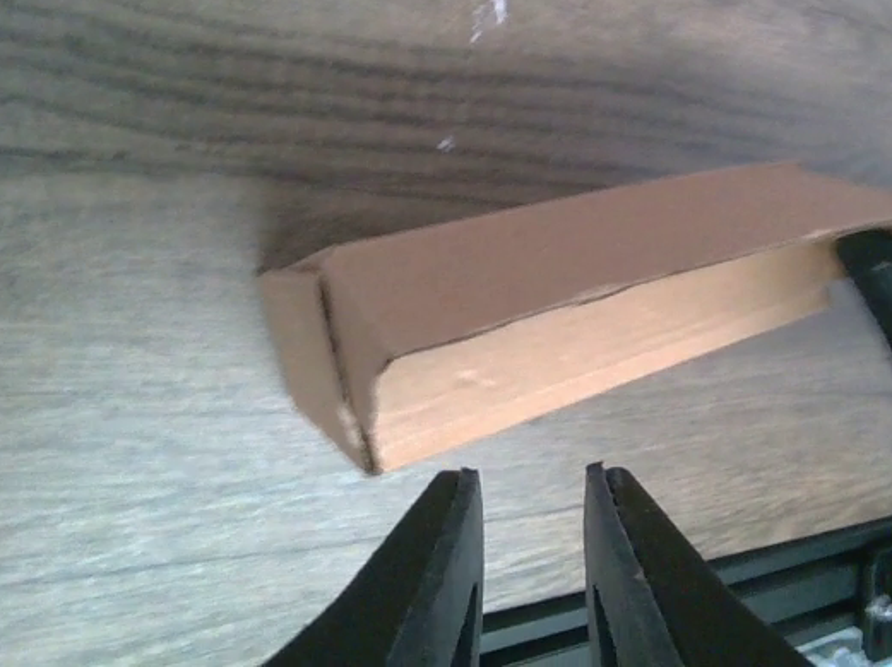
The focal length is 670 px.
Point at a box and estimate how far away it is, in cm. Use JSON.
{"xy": [423, 341], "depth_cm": 14.2}
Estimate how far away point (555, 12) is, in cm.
29.5
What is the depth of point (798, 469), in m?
0.383
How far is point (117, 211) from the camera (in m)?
0.219
